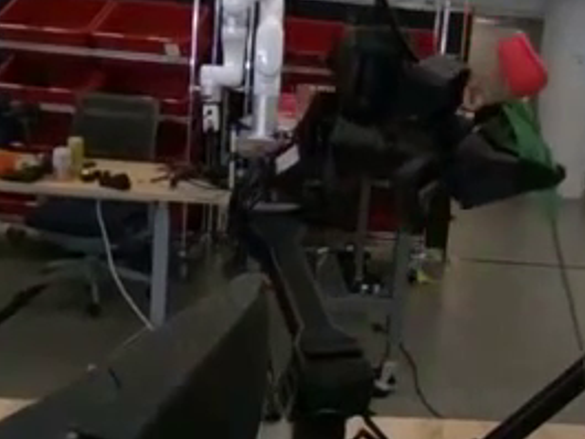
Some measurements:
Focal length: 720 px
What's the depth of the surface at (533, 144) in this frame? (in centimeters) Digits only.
53.2
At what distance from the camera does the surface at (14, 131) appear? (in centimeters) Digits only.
343.9
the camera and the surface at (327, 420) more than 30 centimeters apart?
yes
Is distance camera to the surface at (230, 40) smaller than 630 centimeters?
yes
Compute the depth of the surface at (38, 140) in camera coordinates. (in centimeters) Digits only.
366.7
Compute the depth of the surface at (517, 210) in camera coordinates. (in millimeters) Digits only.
6036
